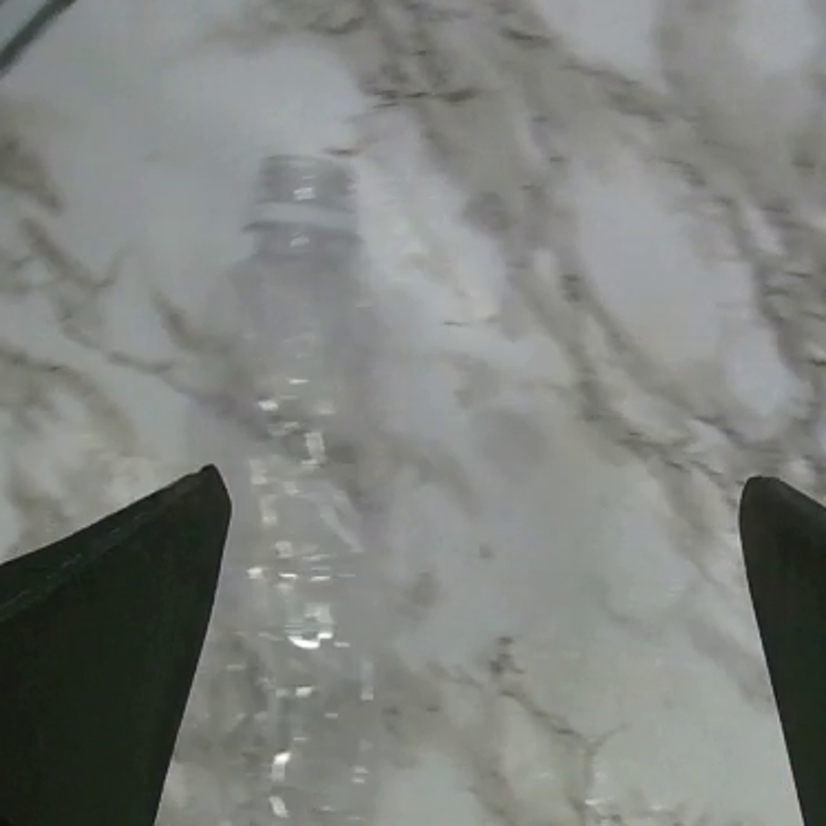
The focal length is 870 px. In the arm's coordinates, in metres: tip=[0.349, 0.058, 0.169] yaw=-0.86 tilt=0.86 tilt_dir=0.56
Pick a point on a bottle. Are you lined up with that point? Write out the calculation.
Bottle: pixel (277, 752)
Where the gripper would land if lowered vertically: (426, 427)
Error right in the picture ≈ -0.052 m
Error up in the picture ≈ -0.112 m
Picture right, in the arm's axes = (cos(yaw), sin(yaw)) = (cos(-0.86), sin(-0.86)) = (0.652, -0.758)
Picture up, in the arm's axes = (-sin(yaw), cos(yaw)) = (0.758, 0.652)
Move = error right · picture right + error up · picture up = -0.052 · (0.652, -0.758) + (-0.112) · (0.758, 0.652) = (-0.119, -0.034) m
Target = tip + move = (0.349, 0.058) + (-0.119, -0.034) = (0.230, 0.024) m
Distance to move = √((-0.119)² + (-0.034)²) = 0.124 m
Lined up (within 0.02 m)? 0.124 ≥ 0.02, so no
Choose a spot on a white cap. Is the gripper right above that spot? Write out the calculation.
White cap: pixel (305, 193)
Where the gripper would land if lowered vertically: (426, 427)
Error right in the picture ≈ -0.039 m
Error up in the picture ≈ 0.079 m
Picture right, in the arm's axes = (cos(yaw), sin(yaw)) = (cos(-0.86), sin(-0.86)) = (0.652, -0.758)
Picture up, in the arm's axes = (-sin(yaw), cos(yaw)) = (0.758, 0.652)
Move = error right · picture right + error up · picture up = -0.039 · (0.652, -0.758) + 0.079 · (0.758, 0.652) = (0.034, 0.081) m
Target = tip + move = (0.349, 0.058) + (0.034, 0.081) = (0.383, 0.139) m
Distance to move = √(0.034² + 0.081²) = 0.088 m
Lined up (within 0.02 m)? 0.088 ≥ 0.02, so no
